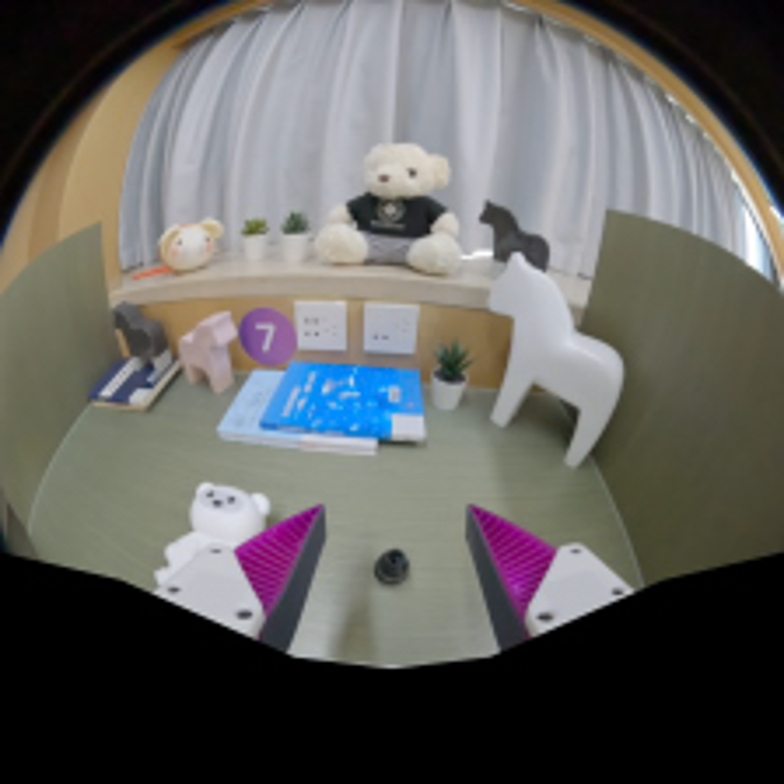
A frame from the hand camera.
### I need the length of the blue book near column 386, row 404. Roughly is fine. Use a full sentence.
In the real world, the longest dimension of the blue book near column 386, row 404 is about 9 in.

### dist the blue book near column 386, row 404 to the teddy bear near column 397, row 222? Roughly is fine. Use a full sentence.
distance from the blue book near column 386, row 404 to the teddy bear near column 397, row 222 is roughly 12 in

### Let me know the depth of the blue book near column 386, row 404. Roughly is fine. Use a full sentence.
The blue book near column 386, row 404 has a depth from the camera of 18 in.

